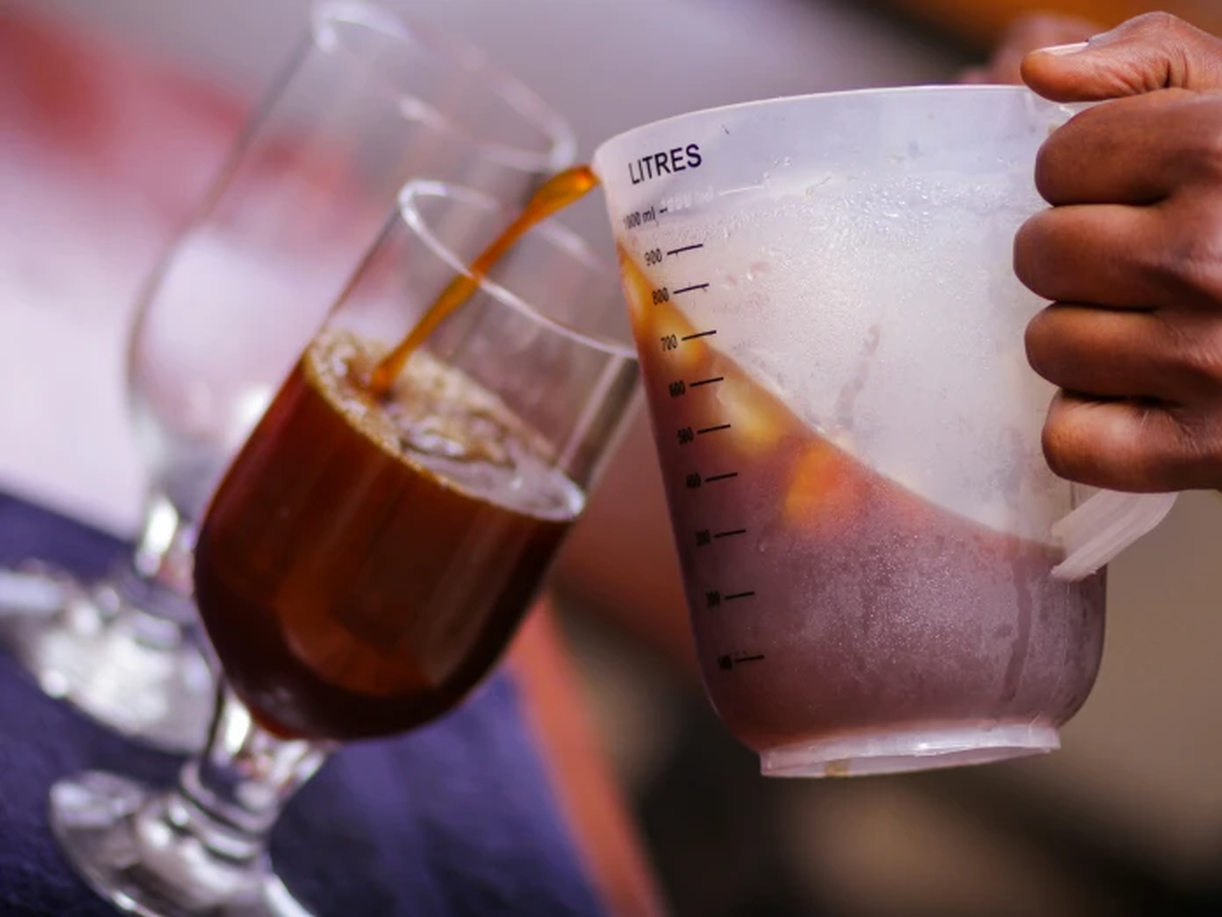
quick q: the spot at column 762, row 678 under 20 centimeters from the cam? (yes/no)
no
What distance separates the plastic measuring jug from the camera? Give it in centimetres.
51.7 centimeters
how far apart the spot at column 762, row 678 and the plastic measuring jug near column 864, row 424
Give it in centimetres.
6.5 centimeters
